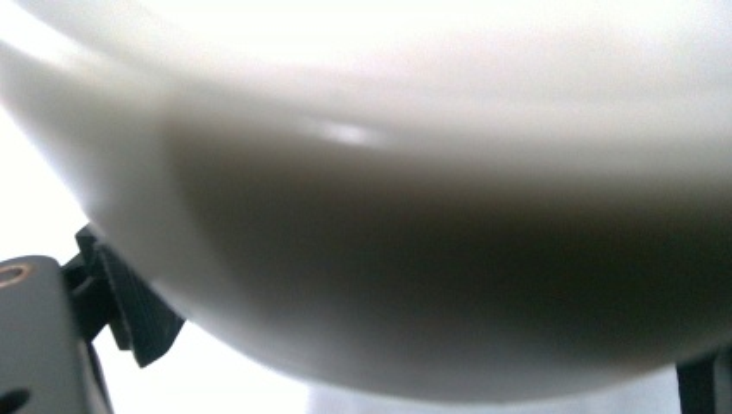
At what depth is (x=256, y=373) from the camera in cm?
16.2

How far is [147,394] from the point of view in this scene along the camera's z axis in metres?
0.157

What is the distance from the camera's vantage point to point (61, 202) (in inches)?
8.17

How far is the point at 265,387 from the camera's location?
6.26 inches

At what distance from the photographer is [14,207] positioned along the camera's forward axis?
0.204m

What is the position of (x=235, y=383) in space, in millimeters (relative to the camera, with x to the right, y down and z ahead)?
(-56, 76, 160)

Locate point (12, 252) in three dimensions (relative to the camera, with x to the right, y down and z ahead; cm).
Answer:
(-18.1, 2.3, 19.1)

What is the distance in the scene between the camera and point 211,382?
6.29 inches

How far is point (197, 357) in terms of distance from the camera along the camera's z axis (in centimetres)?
16.5

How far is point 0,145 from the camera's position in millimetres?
227

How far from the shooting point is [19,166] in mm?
219
